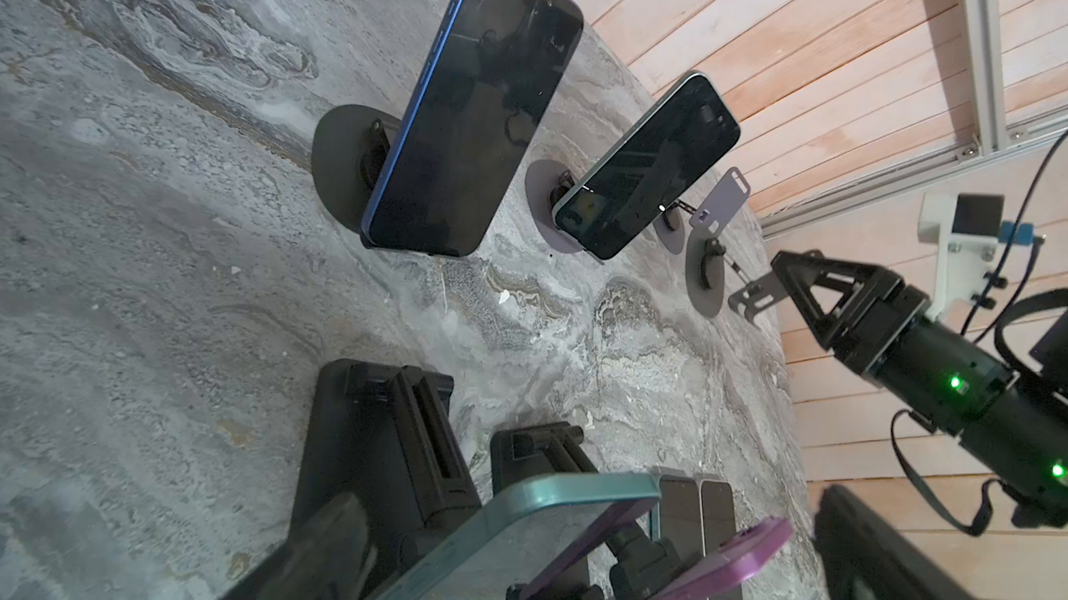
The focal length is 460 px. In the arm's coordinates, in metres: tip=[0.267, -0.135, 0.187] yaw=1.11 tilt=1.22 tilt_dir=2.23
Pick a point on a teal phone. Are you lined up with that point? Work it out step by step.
Teal phone: at (515, 511)
Going straight down, the gripper lands at: (464, 515)
Gap right in the image ≈ 0.008 m
Gap up in the image ≈ 0.000 m
Image right, in the arm's axes = (cos(yaw), sin(yaw)) = (cos(1.11), sin(1.11)) = (0.445, 0.896)
Image up, in the arm's axes = (-sin(yaw), cos(yaw)) = (-0.896, 0.445)
Move = gap right × image right + gap up × image up = 0.008 × (0.445, 0.896) + 0.000 × (-0.896, 0.445) = (0.004, 0.007) m
New position = tip + move = (0.267, -0.135) + (0.004, 0.007) = (0.271, -0.128) m
Length of the move = √(0.004² + 0.007²) = 0.008 m
Lined up (within 0.02 m)? 0.008 < 0.02, so yes
